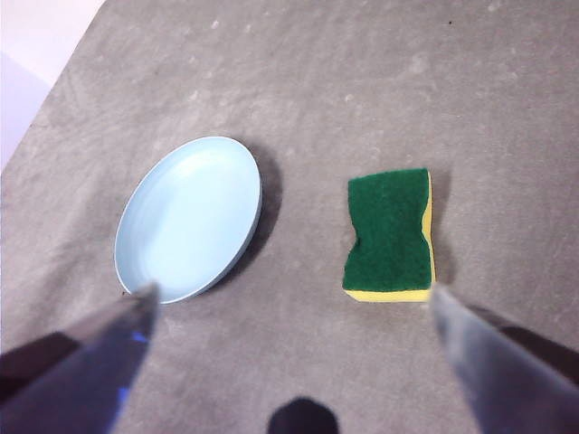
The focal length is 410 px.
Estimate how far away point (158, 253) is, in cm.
47.2
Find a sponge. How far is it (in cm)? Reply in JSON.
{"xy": [389, 267], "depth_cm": 30.3}
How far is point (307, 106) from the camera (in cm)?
46.5
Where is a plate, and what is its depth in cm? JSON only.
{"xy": [190, 217], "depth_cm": 47.3}
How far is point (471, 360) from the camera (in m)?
0.11
